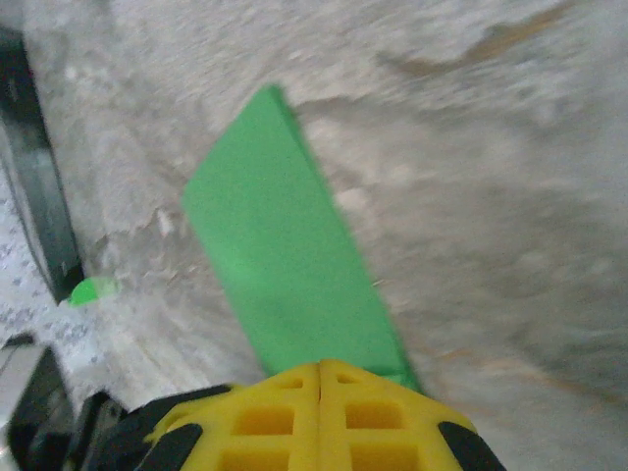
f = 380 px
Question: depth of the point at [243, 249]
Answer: 6.8 in.

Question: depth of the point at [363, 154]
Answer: 4.2 in.

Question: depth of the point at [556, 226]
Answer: 2.9 in.

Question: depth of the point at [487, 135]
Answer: 3.1 in.

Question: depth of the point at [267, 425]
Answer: 2.9 in.

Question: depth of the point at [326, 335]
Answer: 5.7 in.

